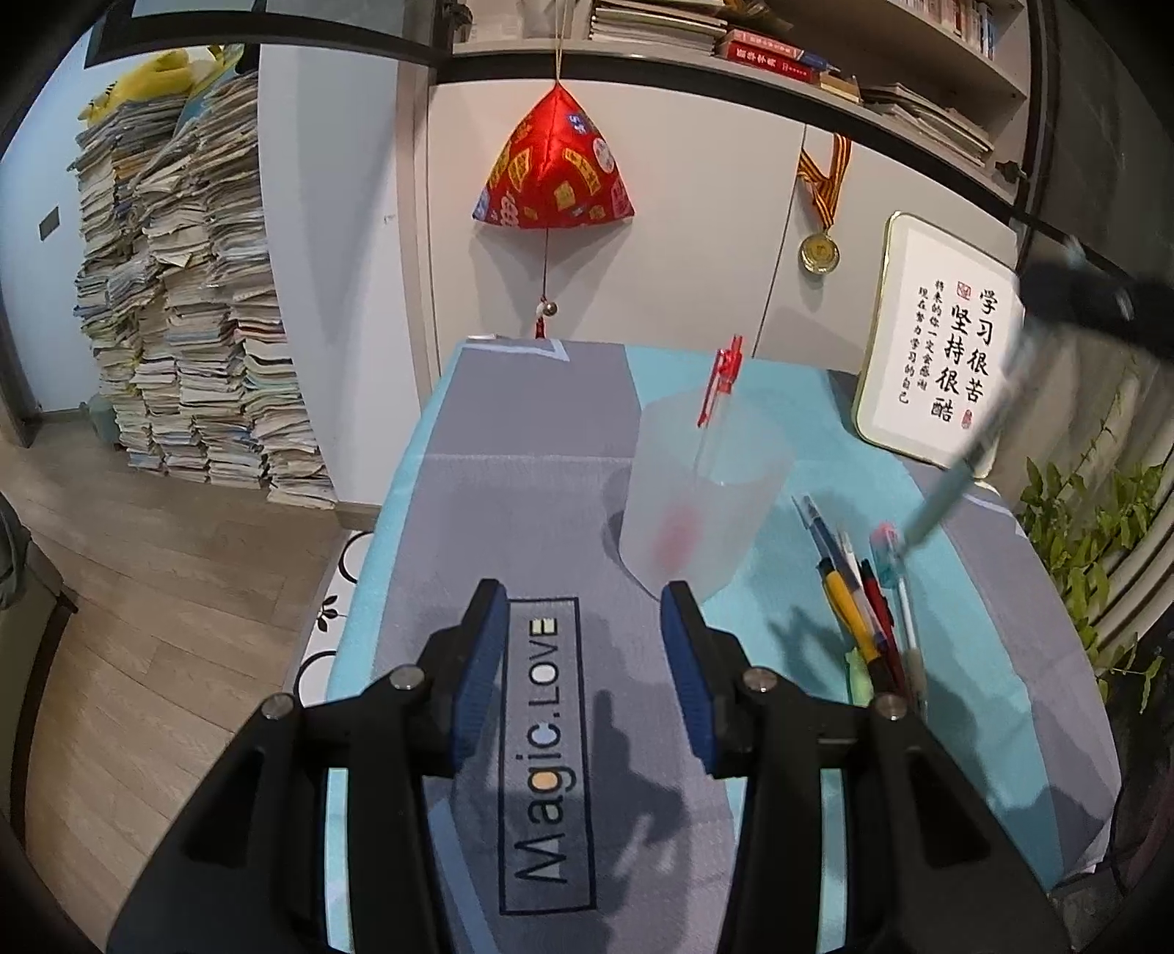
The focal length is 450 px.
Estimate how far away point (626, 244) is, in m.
0.58
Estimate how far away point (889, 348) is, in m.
0.35
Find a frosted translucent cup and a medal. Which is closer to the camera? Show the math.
Frosted translucent cup: at (690, 528), depth ~ 20.0 cm
Medal: at (817, 253), depth ~ 55.8 cm
Depths: 20.0 < 55.8
Closer: frosted translucent cup
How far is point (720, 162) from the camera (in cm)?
48.9
